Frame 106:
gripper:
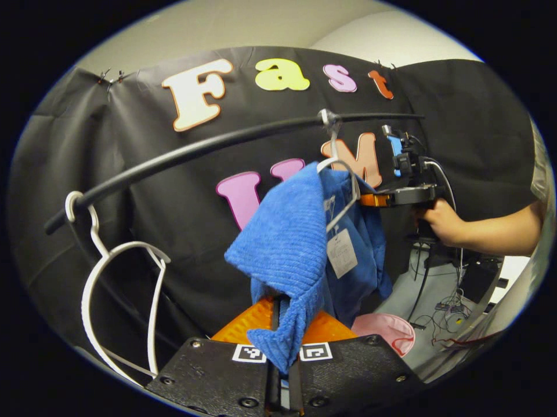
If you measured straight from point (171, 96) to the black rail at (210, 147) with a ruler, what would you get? Approximately 58.4 cm.
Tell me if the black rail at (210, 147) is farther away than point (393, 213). Nope.
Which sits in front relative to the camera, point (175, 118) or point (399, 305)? Point (175, 118).
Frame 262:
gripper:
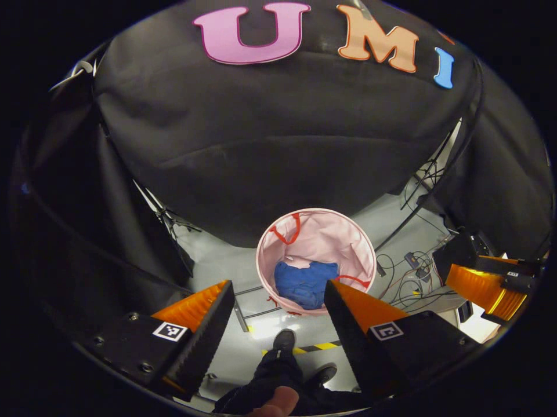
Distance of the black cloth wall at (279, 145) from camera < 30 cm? Nope.
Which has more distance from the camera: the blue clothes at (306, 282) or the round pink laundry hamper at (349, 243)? The blue clothes.
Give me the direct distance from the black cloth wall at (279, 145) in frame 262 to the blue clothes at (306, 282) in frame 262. Approximately 64.2 cm.
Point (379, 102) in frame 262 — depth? Approximately 45.2 cm.
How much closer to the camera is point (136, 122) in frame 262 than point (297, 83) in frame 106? 22.1 cm.
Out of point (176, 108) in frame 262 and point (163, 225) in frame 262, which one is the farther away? Point (163, 225) in frame 262.
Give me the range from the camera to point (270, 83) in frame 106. Approximately 55.8 cm.
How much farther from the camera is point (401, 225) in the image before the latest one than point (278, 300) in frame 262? 40.6 cm.
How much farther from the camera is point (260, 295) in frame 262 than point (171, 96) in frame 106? 36.9 cm.
